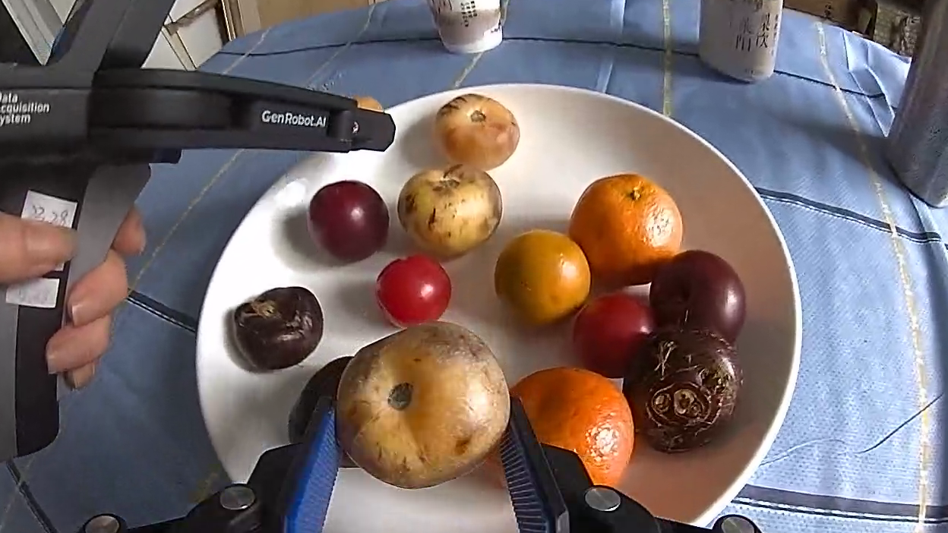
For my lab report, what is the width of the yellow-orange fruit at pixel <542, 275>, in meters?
0.034
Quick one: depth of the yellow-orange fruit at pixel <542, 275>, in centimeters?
16.5
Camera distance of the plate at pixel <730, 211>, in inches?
6.8
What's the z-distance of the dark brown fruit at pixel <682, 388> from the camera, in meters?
0.123
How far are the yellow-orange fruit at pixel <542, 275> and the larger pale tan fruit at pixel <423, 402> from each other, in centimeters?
8.1
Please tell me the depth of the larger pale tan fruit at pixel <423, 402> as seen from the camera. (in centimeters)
10.4
